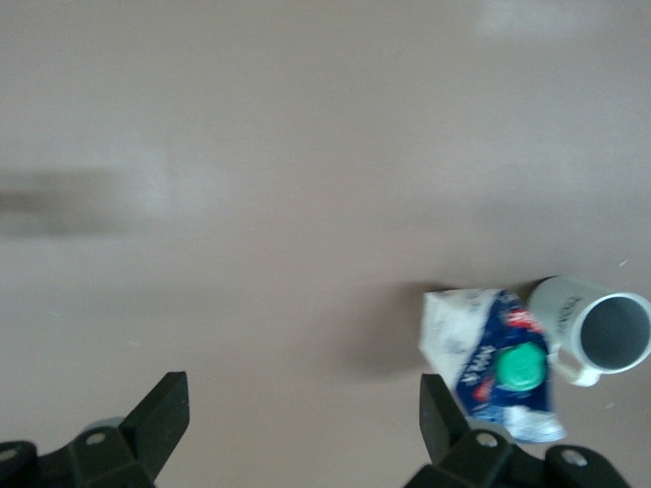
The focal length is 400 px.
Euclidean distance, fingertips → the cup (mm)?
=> Approx. 435 millimetres
